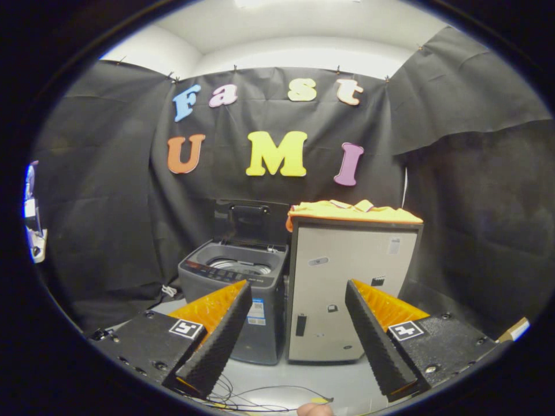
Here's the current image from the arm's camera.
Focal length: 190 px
- estimated depth of the surface at <455, 200>: 20.0 inches
- further back: the surface at <344, 277> or the surface at <235, 180>: the surface at <235, 180>
- the surface at <333, 231> vs the surface at <413, 163> closest: the surface at <333, 231>
